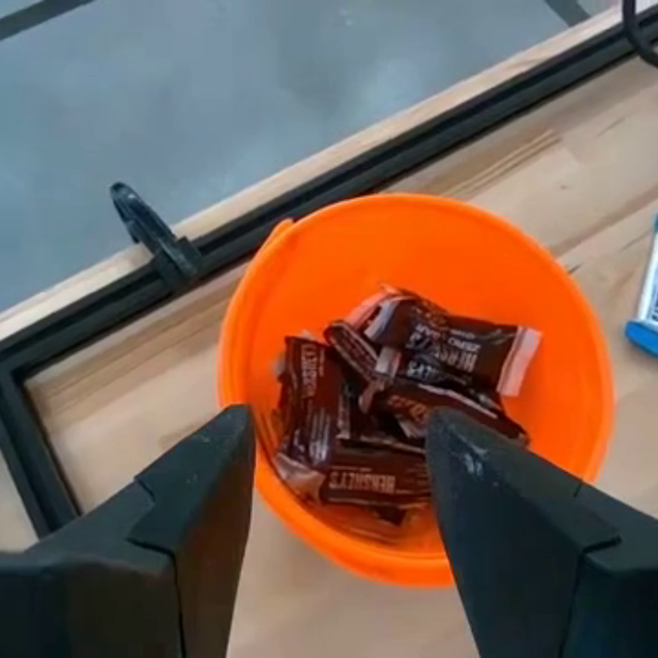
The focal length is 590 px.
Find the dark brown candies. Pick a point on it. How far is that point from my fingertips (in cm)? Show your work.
Where the fingertips would meet: pixel (347, 437), depth ≈ 11.0 cm
Dark brown candies: pixel (390, 403), depth ≈ 25.7 cm
Forward = object depth − fingertip depth = 25.7 − 11.0 = 14.7 cm
Right of the fingertips ≈ 3.2 cm
Down from the fingertips ≈ 1.1 cm
Straight-line distance = √(forward² + right² + down²) = √(14.7² + 3.2² + 1.1²) = 15.1 cm
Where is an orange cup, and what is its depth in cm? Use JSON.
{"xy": [563, 368], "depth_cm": 24.4}
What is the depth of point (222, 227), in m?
0.35
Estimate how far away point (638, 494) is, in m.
0.32
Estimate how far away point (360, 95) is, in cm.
148.2
